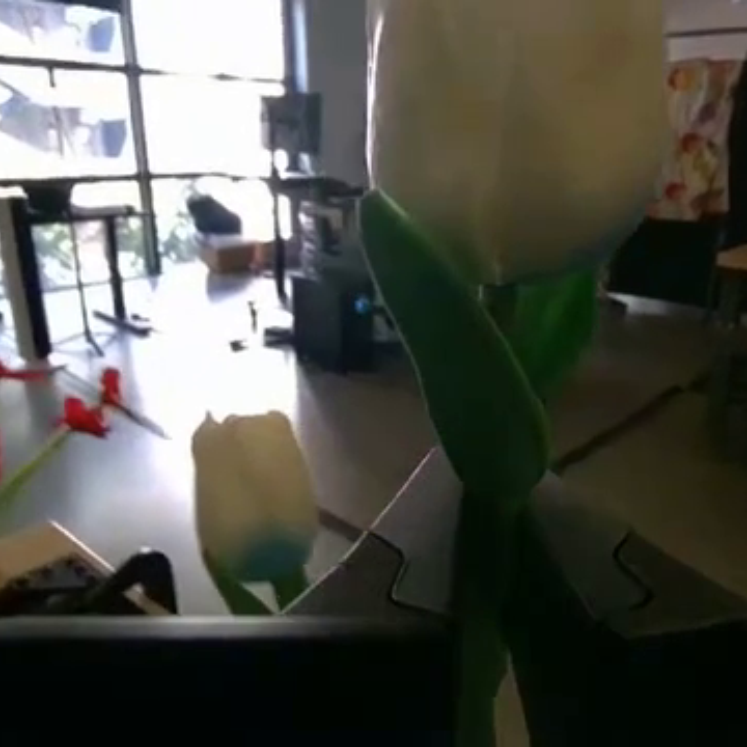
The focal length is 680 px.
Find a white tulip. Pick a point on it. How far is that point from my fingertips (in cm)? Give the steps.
Where the fingertips would meet: pixel (491, 483), depth ≈ 10.9 cm
White tulip: pixel (519, 111), depth ≈ 8.4 cm
Ahead = object depth - fingertip depth = 8.4 - 10.9 = -2.5 cm
Right of the fingertips ≈ 0.1 cm
Down from the fingertips ≈ -5.0 cm
Total distance = √(ahead² + right² + down²) = √((-2.5)² + 0.1² + (-5.0)²) = 5.6 cm
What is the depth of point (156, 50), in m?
4.442
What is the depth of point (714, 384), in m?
2.765
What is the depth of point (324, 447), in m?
2.805
